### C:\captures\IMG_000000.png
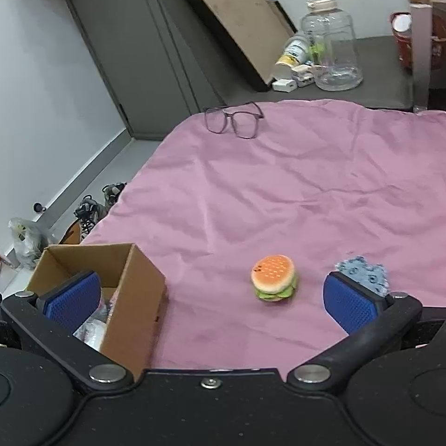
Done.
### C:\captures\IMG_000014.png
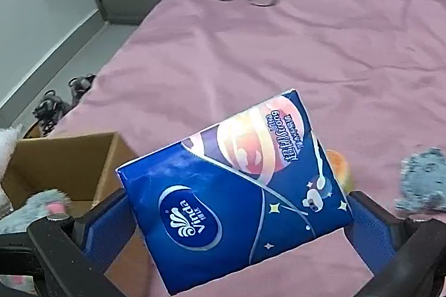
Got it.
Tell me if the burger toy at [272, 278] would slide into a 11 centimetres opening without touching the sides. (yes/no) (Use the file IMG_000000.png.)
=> yes
